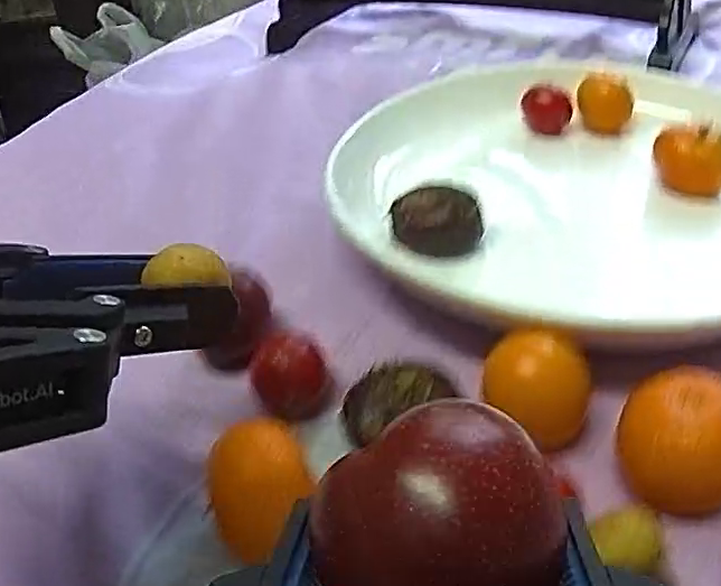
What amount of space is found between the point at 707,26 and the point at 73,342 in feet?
1.941

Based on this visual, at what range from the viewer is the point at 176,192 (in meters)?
0.412

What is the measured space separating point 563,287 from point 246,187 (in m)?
0.204

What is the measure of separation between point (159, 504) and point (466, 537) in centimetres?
17.4

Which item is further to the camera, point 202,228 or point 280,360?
point 202,228

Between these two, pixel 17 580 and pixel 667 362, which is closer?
pixel 17 580

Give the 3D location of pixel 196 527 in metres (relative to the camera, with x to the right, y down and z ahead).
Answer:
(-0.058, 0.080, 0.225)

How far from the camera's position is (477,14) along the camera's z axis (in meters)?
0.594

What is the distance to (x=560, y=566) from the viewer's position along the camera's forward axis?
3.79 inches

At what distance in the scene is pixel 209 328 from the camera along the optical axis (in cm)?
19.4

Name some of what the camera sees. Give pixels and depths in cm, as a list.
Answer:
- big dark red plum [440,528]: 9.1 cm

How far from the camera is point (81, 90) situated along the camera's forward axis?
1548 millimetres

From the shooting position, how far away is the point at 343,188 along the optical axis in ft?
1.050

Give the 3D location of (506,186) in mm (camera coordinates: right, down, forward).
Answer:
(76, -56, 354)

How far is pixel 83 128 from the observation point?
514 mm

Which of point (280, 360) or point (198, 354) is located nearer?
point (280, 360)

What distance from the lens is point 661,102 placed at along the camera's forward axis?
0.383 metres

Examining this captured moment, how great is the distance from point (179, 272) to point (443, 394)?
9.6cm
